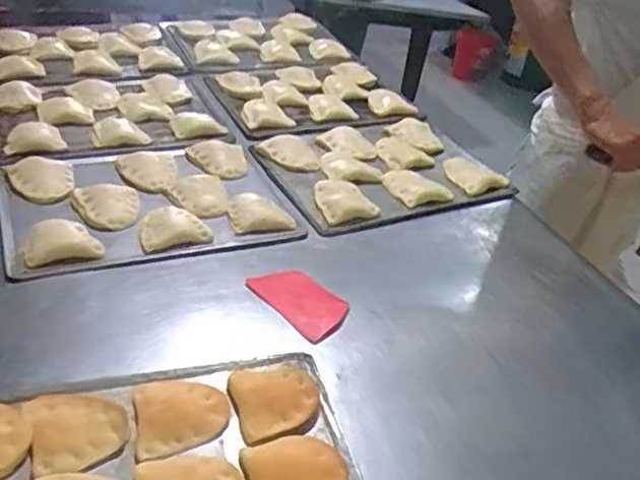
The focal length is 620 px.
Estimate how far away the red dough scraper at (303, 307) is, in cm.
89.5
